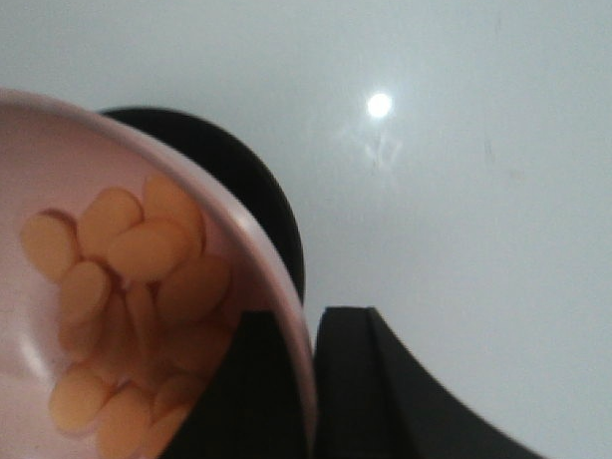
The point at 178,341 has a depth from the camera of 6 in.
The distance between the camera and the point at 191,220 comes out to 5 in.
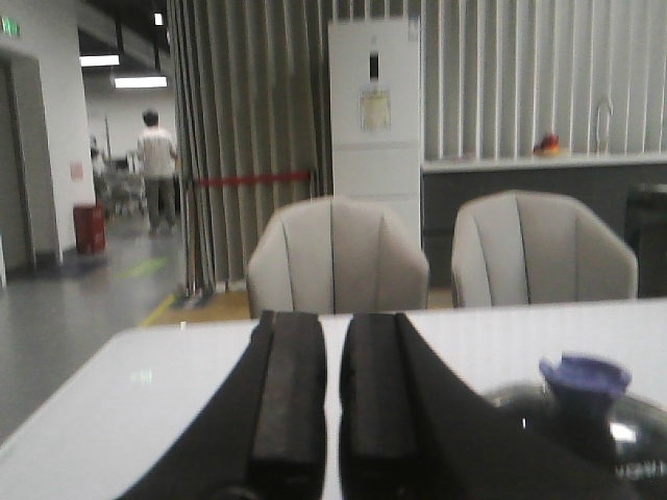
The point at 491,474 has a depth from the camera of 3 in.
The distance between the camera and the point at 76,440 comes out to 21 in.
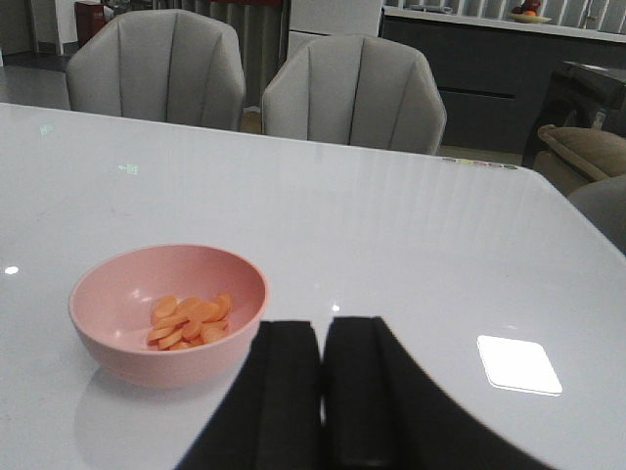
The point at 343,76 has a depth from the camera of 51 in.
The distance between the camera and the point at 389,125 comes out to 50 in.
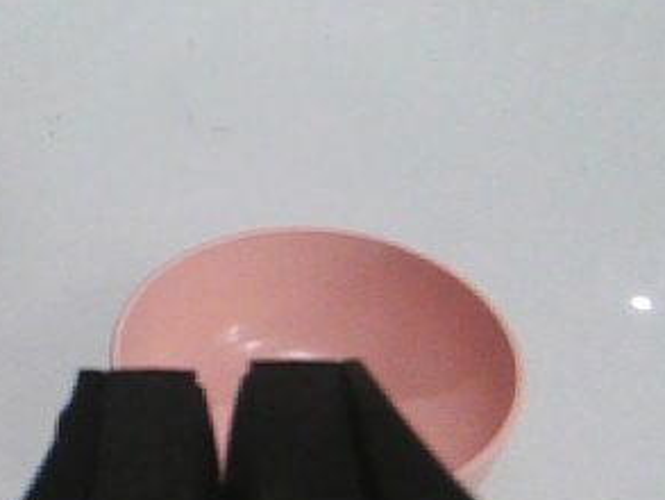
The point at 162,71 has a depth from the camera of 26 in.
The distance between the camera and the point at 309,192 comes out to 22 in.
